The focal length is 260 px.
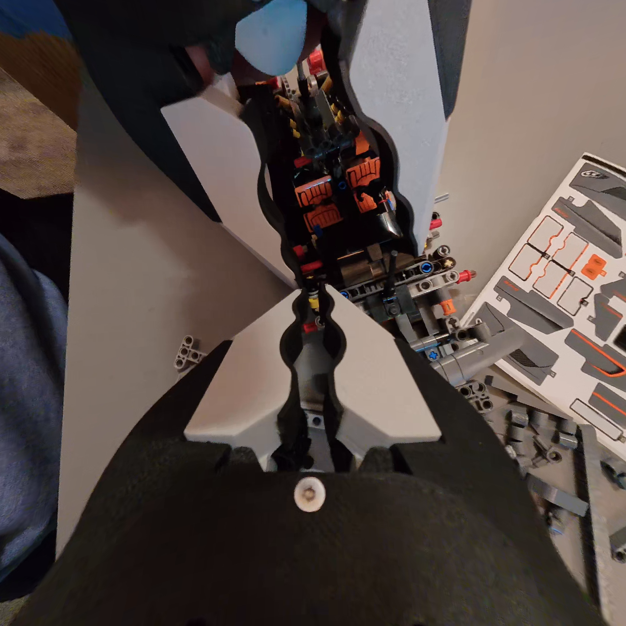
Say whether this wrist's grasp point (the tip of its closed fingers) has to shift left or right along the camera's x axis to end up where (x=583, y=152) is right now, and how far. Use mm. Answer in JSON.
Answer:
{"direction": "right", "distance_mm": 188}

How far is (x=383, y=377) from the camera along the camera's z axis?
7.9 centimetres

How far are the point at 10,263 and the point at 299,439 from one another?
11.85 inches

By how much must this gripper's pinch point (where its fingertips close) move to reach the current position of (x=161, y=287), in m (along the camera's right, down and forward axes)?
(-0.112, -0.004, 0.041)

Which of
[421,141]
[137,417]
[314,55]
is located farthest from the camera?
[137,417]

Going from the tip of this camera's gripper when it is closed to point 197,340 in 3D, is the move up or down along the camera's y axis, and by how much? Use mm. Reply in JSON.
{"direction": "down", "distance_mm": 34}

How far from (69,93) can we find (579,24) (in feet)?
2.343

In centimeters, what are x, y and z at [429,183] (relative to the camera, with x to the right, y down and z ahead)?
(4.7, -5.2, 10.6)

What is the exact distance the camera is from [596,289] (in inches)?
6.65

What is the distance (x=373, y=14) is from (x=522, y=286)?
171 millimetres

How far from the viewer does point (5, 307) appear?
7.81 inches

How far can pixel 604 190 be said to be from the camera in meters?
0.177

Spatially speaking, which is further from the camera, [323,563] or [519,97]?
[519,97]

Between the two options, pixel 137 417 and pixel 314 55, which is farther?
pixel 137 417

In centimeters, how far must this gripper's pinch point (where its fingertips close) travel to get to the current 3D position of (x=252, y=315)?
5.6

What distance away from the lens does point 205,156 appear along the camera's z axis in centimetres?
9.0

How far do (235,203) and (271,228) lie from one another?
0.056 feet

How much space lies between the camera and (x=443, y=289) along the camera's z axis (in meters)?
0.151

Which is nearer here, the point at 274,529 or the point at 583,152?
the point at 274,529

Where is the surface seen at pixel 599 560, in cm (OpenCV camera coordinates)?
(15.6, 13.5, 14.3)

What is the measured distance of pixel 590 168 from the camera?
18.0 centimetres

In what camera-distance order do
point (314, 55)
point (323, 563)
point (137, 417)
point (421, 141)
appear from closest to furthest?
1. point (323, 563)
2. point (421, 141)
3. point (314, 55)
4. point (137, 417)

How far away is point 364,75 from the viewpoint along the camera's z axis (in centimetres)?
7.8

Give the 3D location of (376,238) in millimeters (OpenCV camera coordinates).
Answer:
(36, -42, 146)

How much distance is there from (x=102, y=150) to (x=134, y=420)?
214 millimetres

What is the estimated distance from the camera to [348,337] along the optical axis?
0.095 meters

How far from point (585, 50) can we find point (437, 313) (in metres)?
0.233
